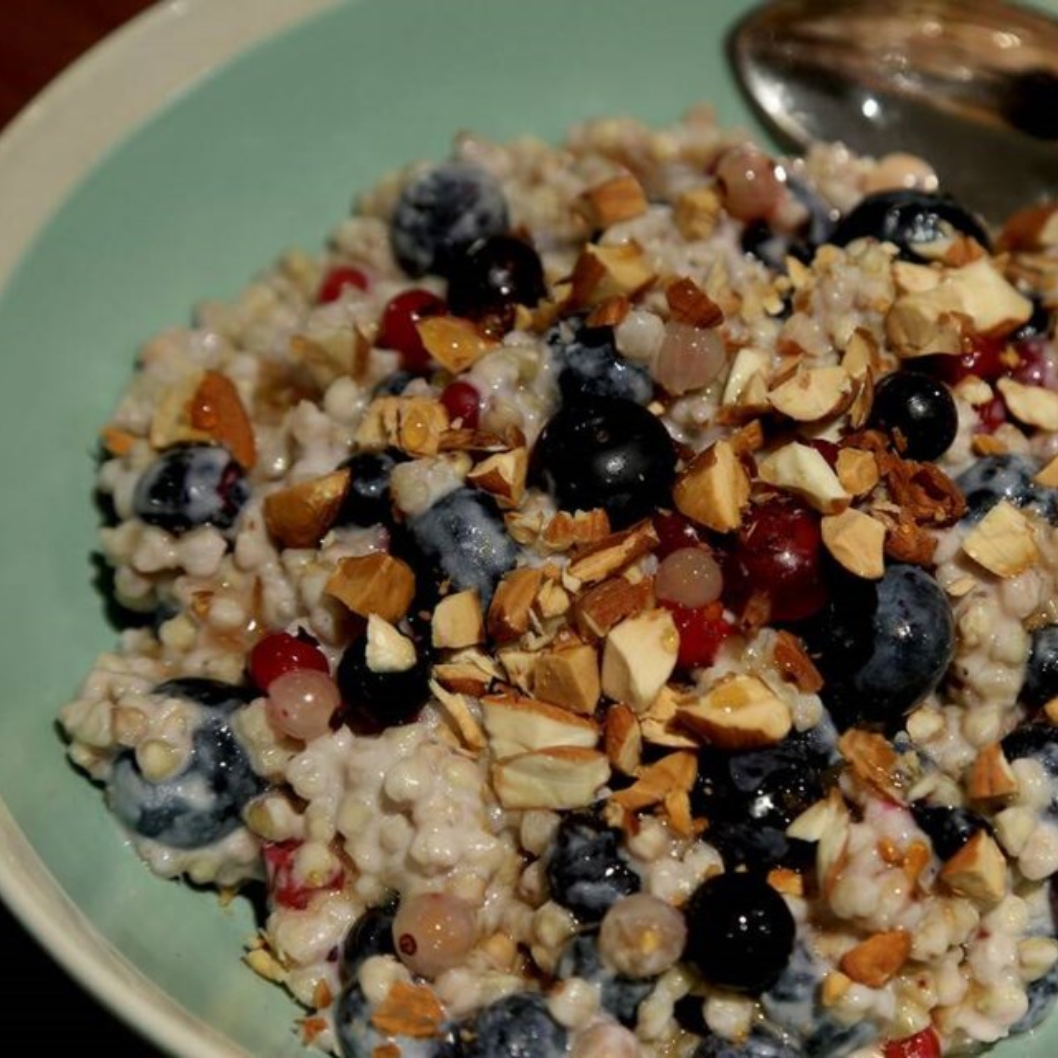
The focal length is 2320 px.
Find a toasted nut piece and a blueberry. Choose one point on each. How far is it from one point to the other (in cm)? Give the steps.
Toasted nut piece: at (551, 777), depth: about 24.5 cm
Blueberry: at (908, 220), depth: about 28.3 cm
Gap across the image: about 7.6 cm
Depth gap = 28.3 - 24.5 = 3.8 cm
Total distance = sqrt(gap across the image^2 + depth gap^2) = sqrt(7.6^2 + 3.8^2) = 8.5 cm
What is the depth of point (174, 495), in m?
0.271
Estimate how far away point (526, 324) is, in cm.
27.7
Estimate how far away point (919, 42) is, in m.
0.310
